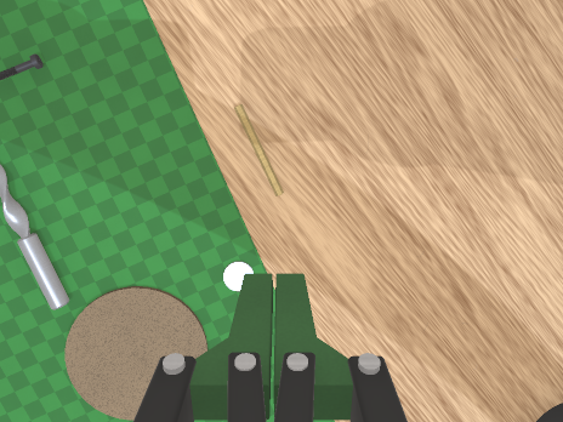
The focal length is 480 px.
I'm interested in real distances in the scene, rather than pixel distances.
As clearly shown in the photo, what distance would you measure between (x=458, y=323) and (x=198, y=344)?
0.198 m

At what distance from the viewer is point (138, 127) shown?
32.8 centimetres

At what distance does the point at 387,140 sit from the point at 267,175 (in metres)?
0.091

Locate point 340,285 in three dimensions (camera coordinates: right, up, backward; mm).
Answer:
(44, -55, -362)

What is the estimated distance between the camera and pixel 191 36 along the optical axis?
0.321 m

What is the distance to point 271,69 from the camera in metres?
0.330

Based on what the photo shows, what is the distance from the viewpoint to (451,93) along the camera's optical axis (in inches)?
13.53

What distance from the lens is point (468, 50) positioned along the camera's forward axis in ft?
1.112

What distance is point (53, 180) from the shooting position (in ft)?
1.080

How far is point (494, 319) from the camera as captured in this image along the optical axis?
378mm

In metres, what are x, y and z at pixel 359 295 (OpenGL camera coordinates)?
(0.059, -0.063, -0.365)

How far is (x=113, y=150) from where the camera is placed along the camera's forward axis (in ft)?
1.080
